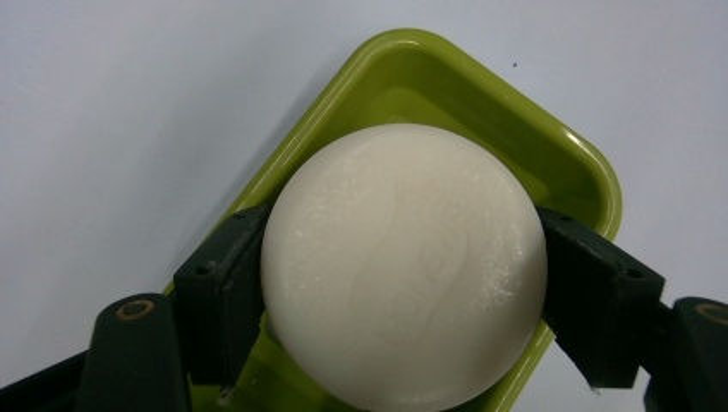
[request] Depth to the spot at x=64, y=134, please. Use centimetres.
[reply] 13.6 cm.
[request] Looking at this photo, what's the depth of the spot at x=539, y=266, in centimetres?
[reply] 7.9 cm.
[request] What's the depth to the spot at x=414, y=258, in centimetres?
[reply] 7.6 cm.
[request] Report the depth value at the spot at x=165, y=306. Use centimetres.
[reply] 6.5 cm.
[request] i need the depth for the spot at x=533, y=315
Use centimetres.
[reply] 7.8 cm.
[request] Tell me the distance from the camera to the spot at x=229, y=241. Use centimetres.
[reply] 7.6 cm.
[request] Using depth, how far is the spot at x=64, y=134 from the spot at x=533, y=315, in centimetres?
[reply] 16.4 cm.
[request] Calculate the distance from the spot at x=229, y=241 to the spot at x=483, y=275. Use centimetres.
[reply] 5.2 cm.
